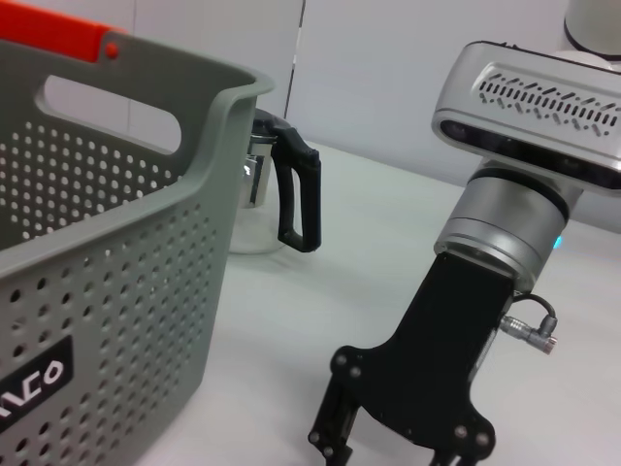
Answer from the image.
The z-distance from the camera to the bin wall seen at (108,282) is 22.7 cm.
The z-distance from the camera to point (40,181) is 40.5 cm.
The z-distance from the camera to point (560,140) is 25.6 cm.
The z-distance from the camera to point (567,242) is 73.5 cm.
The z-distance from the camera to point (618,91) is 24.8 cm.
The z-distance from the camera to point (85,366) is 22.9 cm.
